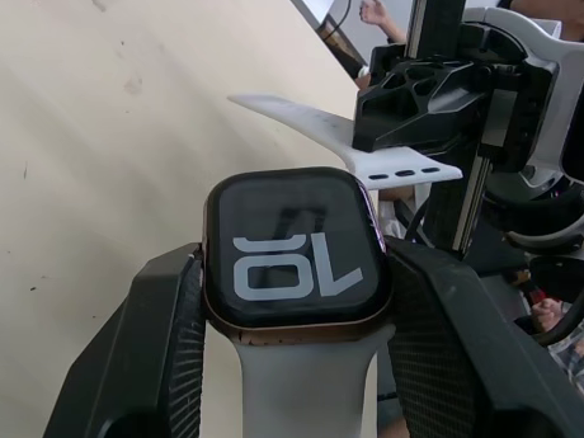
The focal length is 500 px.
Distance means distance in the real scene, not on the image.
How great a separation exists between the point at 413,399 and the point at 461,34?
13.3 cm

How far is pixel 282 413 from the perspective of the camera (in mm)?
92

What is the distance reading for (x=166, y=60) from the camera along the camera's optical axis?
0.935ft

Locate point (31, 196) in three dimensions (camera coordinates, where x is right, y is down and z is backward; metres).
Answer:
(-0.089, -0.008, -0.164)

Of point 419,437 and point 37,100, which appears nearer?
point 419,437

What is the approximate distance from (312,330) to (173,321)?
0.026m

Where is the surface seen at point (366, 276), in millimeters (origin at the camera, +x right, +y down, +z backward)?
(13, 10, -89)

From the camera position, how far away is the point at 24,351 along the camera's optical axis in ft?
0.444

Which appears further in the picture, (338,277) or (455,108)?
(455,108)

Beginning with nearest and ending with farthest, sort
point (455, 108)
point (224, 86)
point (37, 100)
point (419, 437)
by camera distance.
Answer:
point (419, 437) < point (455, 108) < point (37, 100) < point (224, 86)

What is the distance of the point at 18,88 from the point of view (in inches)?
7.19

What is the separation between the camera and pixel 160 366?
0.202 feet

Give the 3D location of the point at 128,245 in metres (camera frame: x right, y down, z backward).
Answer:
(-0.063, 0.010, -0.189)

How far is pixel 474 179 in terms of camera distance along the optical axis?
7.30 inches

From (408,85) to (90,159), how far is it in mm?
127

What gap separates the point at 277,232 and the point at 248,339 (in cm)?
2.1

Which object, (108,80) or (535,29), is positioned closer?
(535,29)

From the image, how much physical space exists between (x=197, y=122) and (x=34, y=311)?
6.18 inches

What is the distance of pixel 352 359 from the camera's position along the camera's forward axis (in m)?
0.090

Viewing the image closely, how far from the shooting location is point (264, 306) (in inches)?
3.37

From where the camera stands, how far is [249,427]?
93mm

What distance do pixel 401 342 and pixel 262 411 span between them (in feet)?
0.093

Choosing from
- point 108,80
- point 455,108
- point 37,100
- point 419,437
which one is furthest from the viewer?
point 108,80
